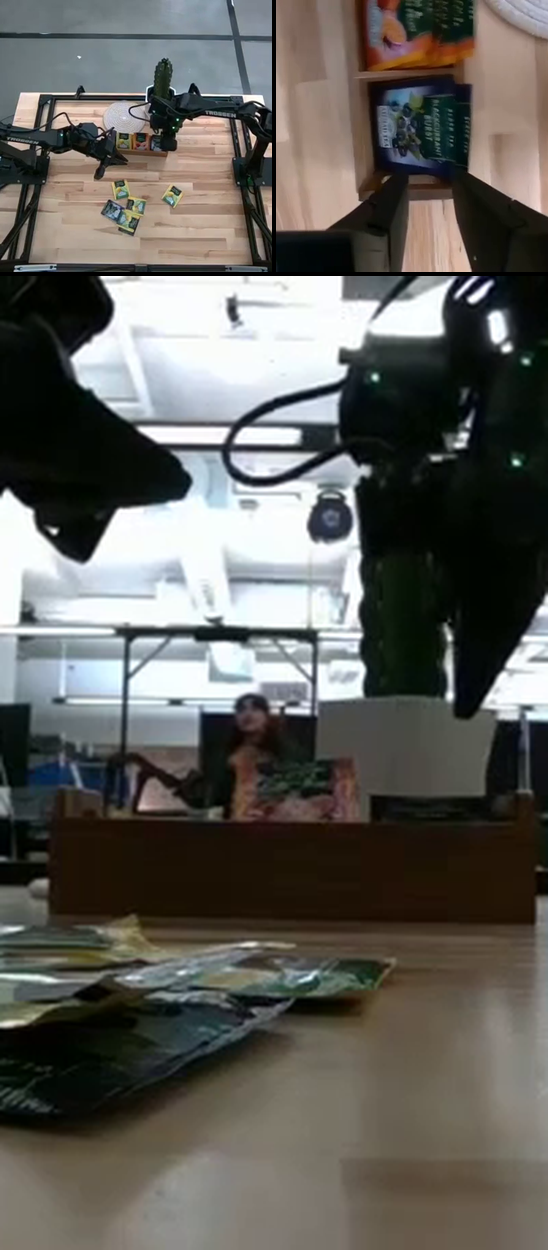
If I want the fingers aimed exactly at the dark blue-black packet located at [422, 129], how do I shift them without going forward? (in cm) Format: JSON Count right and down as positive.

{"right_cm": -0.3, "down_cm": -0.1}

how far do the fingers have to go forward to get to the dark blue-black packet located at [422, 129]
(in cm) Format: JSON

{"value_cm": 6.4}

